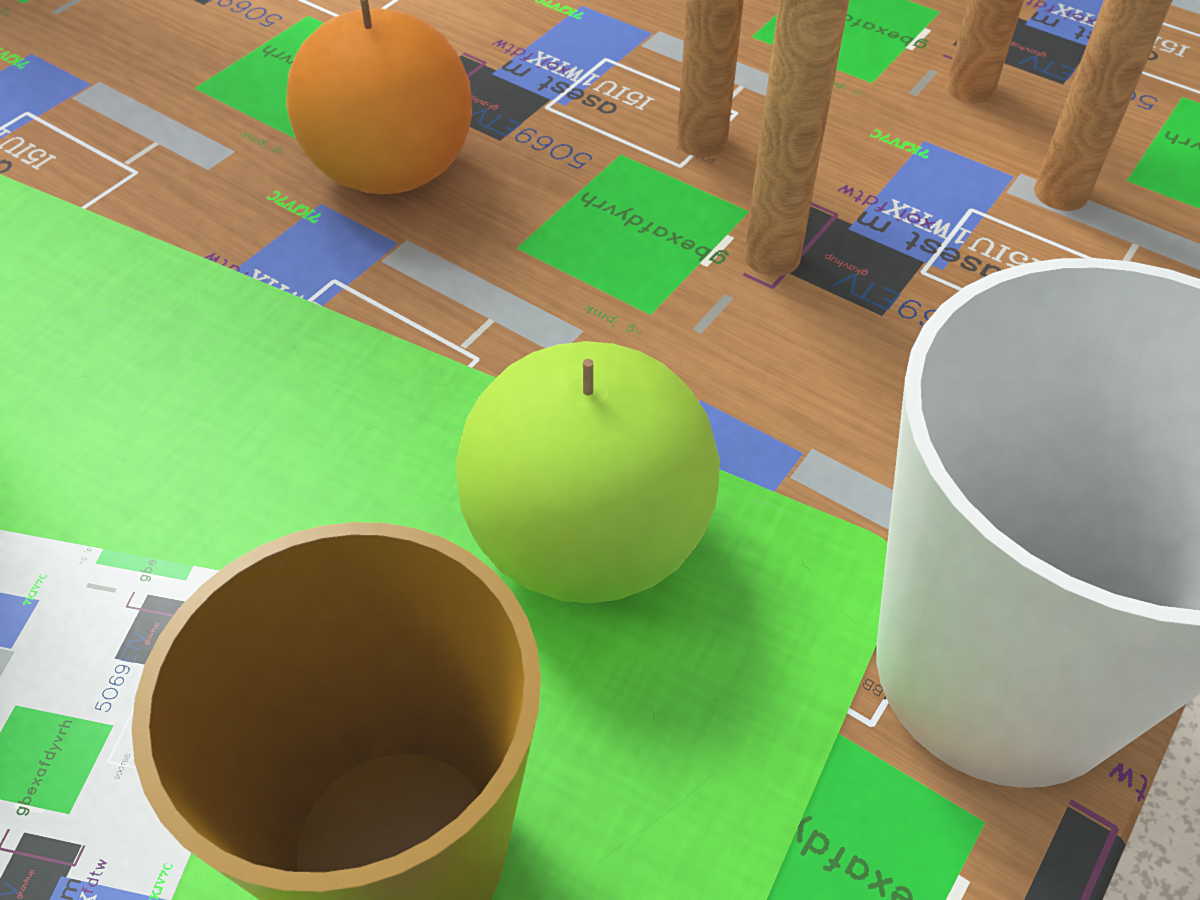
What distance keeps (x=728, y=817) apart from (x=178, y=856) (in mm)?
129

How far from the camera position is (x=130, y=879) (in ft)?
0.888

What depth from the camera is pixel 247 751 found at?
24.7 cm

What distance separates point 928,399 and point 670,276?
158mm

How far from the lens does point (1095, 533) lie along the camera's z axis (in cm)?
30.0

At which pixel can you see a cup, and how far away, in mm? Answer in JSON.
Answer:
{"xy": [1075, 484], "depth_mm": 295}

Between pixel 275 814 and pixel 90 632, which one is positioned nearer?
pixel 275 814

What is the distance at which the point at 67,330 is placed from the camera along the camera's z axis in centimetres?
37.9

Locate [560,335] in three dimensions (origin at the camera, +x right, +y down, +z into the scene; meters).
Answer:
(-0.013, -0.037, 0.381)

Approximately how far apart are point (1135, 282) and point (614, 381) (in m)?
0.118

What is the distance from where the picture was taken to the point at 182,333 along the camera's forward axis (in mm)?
379

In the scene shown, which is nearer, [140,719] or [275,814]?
[140,719]

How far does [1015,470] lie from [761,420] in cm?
8.5

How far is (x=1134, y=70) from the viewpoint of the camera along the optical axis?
37.7 cm

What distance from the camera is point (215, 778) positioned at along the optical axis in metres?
0.231

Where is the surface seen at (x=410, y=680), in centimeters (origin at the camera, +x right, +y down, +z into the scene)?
(-4.3, 5.2, 26.5)

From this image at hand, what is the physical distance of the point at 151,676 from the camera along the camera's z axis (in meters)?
0.212

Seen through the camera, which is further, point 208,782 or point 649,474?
point 649,474
